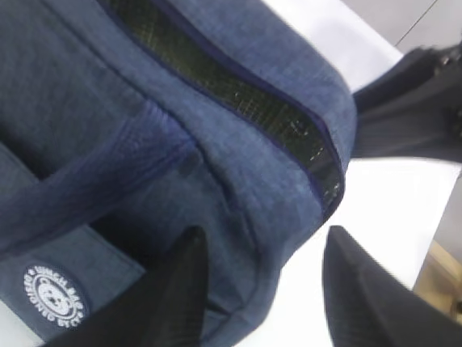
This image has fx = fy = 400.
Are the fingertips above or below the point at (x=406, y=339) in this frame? Above.
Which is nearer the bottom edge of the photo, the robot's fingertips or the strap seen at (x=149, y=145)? The robot's fingertips.
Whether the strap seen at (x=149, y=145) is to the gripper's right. No.
